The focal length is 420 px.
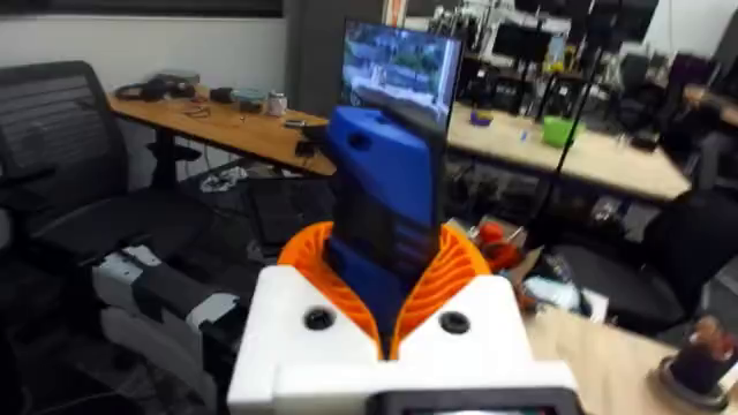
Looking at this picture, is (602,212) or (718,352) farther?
(602,212)

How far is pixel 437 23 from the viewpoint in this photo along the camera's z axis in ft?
13.141

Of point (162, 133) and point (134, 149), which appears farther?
point (134, 149)

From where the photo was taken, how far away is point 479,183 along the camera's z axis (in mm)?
2781

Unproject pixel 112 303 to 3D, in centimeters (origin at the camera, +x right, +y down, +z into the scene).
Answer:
(-30.6, 12.1, 49.2)

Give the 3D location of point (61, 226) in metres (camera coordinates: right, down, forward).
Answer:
(-1.053, 0.087, 1.418)

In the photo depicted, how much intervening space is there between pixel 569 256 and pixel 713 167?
130.3 centimetres

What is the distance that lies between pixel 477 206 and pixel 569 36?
11.602 ft

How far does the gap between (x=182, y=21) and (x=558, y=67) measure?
3.668 meters

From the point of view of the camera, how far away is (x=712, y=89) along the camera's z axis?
493.8 centimetres

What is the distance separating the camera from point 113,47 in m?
1.824

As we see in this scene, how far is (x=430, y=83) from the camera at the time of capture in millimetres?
1384

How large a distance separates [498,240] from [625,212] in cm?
187.5

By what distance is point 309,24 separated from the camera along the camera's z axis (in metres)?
2.812

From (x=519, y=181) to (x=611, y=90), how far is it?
346.7cm

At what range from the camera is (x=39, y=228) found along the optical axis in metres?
1.391

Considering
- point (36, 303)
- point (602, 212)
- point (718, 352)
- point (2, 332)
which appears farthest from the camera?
point (602, 212)

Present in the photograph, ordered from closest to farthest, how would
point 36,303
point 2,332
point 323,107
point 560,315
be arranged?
point 560,315
point 2,332
point 36,303
point 323,107

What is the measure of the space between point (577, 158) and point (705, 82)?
14.003ft

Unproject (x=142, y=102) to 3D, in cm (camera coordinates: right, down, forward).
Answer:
(-97.6, -41.7, 177.3)

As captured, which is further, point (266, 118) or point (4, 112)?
point (266, 118)

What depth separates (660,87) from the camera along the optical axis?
522.7cm

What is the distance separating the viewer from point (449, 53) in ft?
4.307
